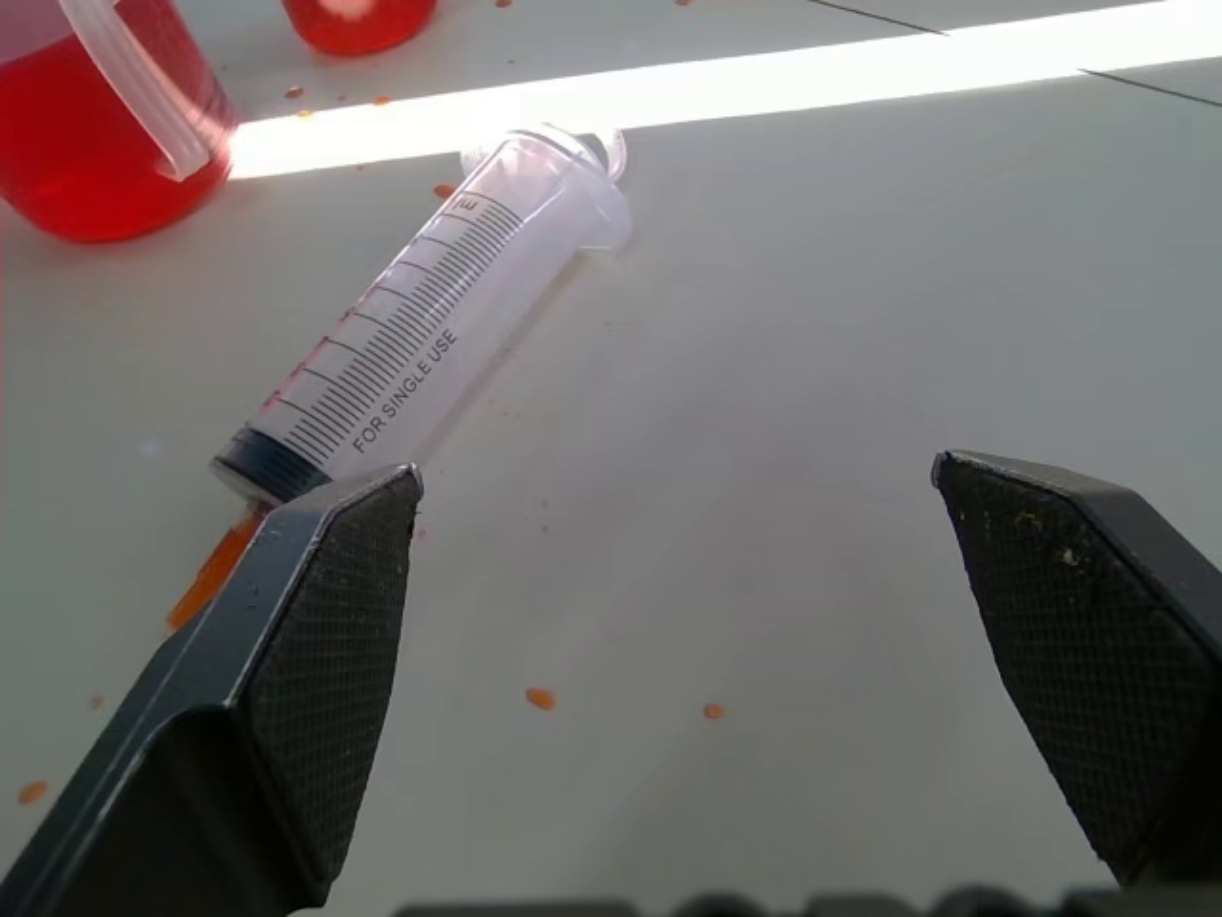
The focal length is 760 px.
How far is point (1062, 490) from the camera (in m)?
0.077
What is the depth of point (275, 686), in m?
0.061
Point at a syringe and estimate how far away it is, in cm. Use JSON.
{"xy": [379, 383], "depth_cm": 18.9}
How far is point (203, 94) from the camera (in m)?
0.264
